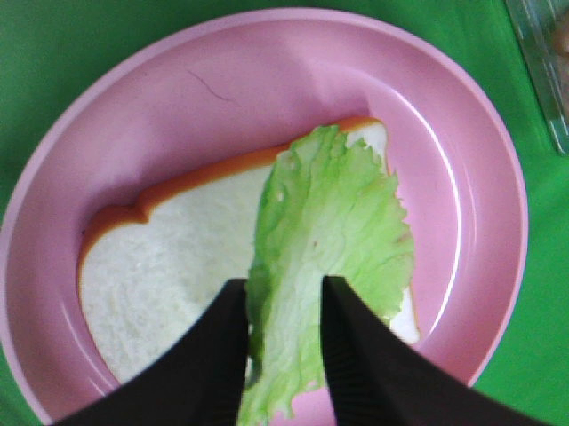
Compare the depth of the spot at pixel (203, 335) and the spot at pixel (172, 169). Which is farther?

spot at pixel (172, 169)

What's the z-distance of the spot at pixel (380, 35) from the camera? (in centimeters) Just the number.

15.4

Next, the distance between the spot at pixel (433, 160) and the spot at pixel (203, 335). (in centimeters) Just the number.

14.4

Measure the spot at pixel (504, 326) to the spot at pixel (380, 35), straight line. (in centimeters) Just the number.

14.5

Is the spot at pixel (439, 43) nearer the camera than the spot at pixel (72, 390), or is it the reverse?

spot at pixel (72, 390)

